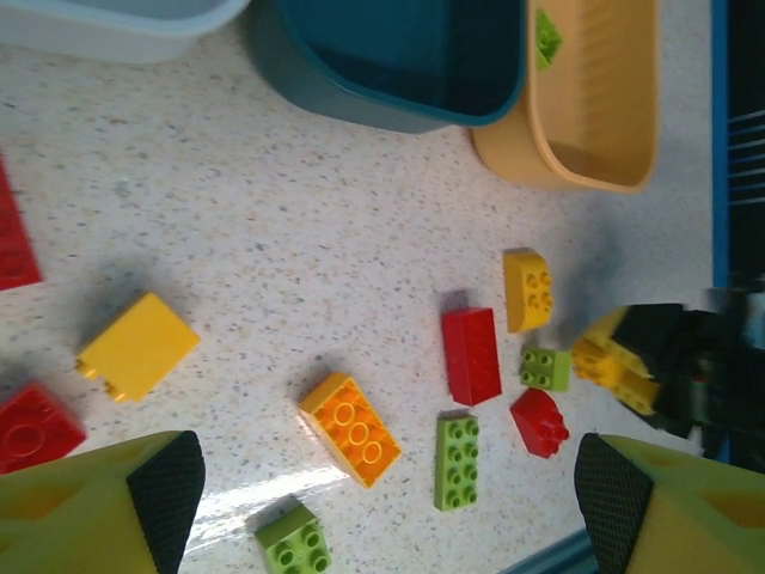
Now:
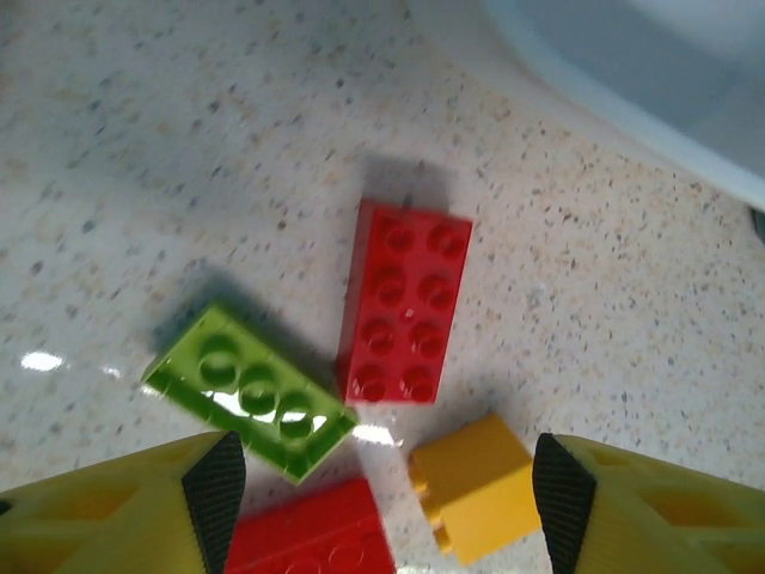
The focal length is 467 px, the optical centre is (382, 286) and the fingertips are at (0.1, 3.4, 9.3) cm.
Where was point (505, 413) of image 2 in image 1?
[154, 289]
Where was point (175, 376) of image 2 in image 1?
out of view
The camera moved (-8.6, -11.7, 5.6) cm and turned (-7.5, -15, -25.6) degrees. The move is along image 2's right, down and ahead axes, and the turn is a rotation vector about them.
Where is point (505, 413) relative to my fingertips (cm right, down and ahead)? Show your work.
Match in image 1: (154, 289)
Lens distortion: small
With the camera's turn undone = (154, 289) rotated by (7.5, 15, 25.6) degrees = (317, 164)
Shift in y = 164 − 413 = -249 px
Pixels from centre = 164 − 286 = -122 px
Depth = (focal length × move down − pixels from centre × move ahead) ÷ shift = (467 × (-11.7) − (-122) × 5.6) ÷ (-249) = (-5463.9 − (-683.2)) ÷ (-249) = -4780.7 ÷ (-249) = 19.2 cm
Right of the camera = (x − centre x) × depth ÷ focal length = (505 − 382) × 19.2 ÷ 467 = 5.1 cm
Down from the camera = (y − centre y) × depth ÷ focal length = (413 − 286) × 19.2 ÷ 467 = 5.2 cm
From the fingertips = (right, down, depth) − fingertips = (5.1, 5.2, 19.2) − (0.1, 3.4, 9.3) = (5.0, 1.8, 9.9) cm
Between the fingers? no
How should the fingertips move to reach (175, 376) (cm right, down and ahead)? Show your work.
Match in image 1: out of view, so can't triangulate
Depth ≈ 14.1 cm
Right of the camera = (x − centre x) × depth ÷ focal length = (175 − 382) × 14.1 ÷ 467 = -6.2 cm
Down from the camera = (y − centre y) × depth ÷ focal length = (376 − 286) × 14.1 ÷ 467 = 2.7 cm
From the fingertips = (right, down, depth) − fingertips = (-6.2, 2.7, 14.1) − (0.1, 3.4, 9.3) = (-6.3, -0.7, 4.8) cm
Between the fingers? no
